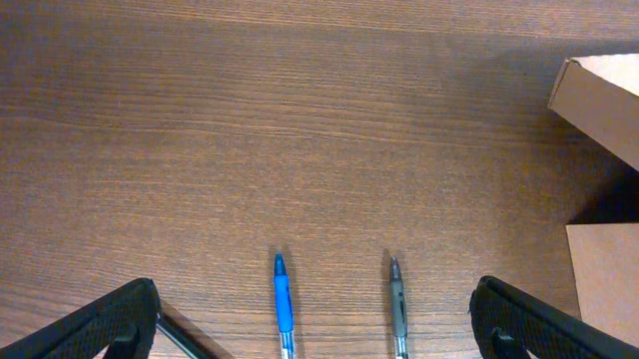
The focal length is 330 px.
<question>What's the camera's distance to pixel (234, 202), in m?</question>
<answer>Somewhere near 0.267 meters.</answer>
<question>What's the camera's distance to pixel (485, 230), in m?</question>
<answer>Somewhere near 0.261 meters.</answer>
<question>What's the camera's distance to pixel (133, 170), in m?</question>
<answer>Somewhere near 0.272 meters.</answer>
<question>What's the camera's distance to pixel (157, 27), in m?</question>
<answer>Somewhere near 0.295 meters.</answer>
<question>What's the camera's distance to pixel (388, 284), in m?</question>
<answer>Somewhere near 0.255 meters.</answer>
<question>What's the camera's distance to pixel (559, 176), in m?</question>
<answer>Somewhere near 0.268 meters.</answer>
